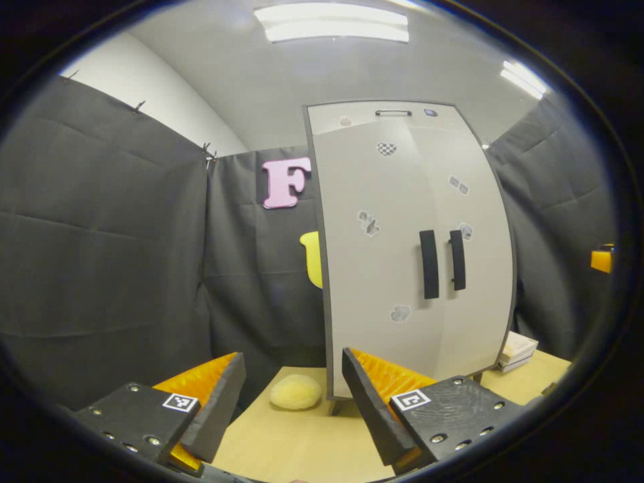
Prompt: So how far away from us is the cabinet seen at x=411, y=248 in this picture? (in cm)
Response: 45.3

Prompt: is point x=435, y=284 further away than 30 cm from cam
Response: yep

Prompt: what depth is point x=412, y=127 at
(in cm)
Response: 49.3

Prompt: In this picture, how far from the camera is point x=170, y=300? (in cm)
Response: 69.3

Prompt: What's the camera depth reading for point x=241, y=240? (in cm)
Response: 100.8

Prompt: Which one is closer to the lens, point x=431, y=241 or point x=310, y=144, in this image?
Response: point x=431, y=241

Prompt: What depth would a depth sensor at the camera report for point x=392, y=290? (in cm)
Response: 44.9

